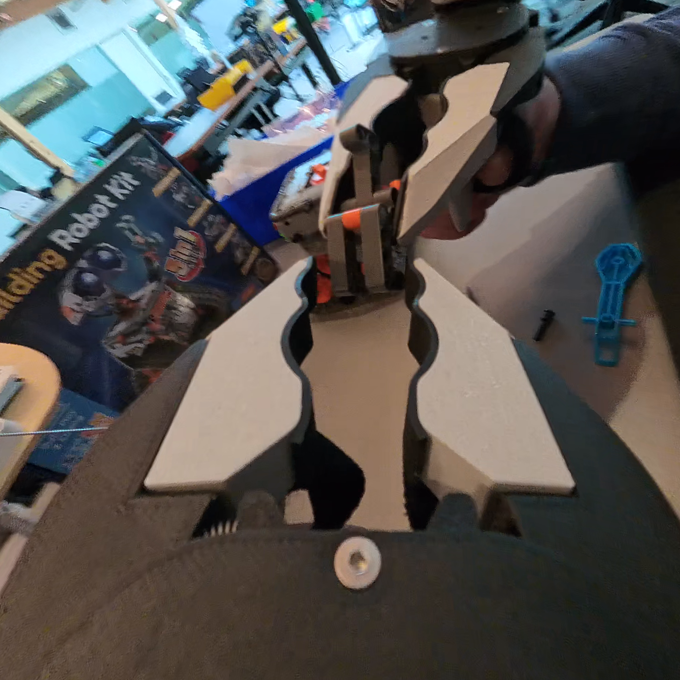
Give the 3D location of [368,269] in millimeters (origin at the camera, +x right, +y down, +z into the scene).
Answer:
(11, -26, 132)

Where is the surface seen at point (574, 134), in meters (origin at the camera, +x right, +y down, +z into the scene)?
(0.147, -0.130, 0.215)

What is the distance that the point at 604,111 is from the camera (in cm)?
20.7

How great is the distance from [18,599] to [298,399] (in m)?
0.046

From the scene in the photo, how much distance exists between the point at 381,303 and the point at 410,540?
13.05 inches

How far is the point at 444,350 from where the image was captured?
89mm

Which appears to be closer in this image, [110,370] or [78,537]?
[78,537]

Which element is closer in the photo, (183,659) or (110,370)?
(183,659)

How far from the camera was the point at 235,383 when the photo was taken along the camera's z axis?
8.4cm

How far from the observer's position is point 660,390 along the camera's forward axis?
0.205 m

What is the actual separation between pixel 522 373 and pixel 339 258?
0.254 ft

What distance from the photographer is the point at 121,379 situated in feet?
1.254

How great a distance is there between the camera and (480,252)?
339 mm

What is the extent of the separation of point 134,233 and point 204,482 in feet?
1.307

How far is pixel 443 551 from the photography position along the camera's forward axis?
0.174ft

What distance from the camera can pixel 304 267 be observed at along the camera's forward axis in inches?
4.79

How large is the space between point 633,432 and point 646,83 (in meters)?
0.206

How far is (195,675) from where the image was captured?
0.046m

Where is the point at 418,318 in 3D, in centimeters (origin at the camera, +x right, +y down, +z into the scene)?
(2.1, -0.7, 10.0)
